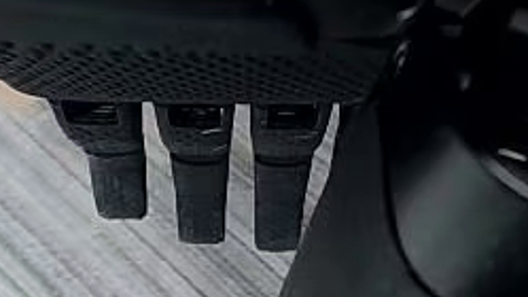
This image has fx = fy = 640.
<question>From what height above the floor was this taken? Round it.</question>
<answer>57 centimetres.</answer>
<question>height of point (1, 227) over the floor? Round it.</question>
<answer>0 centimetres.</answer>
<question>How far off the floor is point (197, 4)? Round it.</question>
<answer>51 centimetres.</answer>
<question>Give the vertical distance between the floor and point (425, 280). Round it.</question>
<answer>50 centimetres.</answer>
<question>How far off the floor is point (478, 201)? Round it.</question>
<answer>51 centimetres.</answer>
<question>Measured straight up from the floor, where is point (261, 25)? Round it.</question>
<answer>51 centimetres.</answer>
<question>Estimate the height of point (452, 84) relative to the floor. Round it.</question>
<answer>51 centimetres.</answer>
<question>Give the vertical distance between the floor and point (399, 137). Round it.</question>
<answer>50 centimetres.</answer>
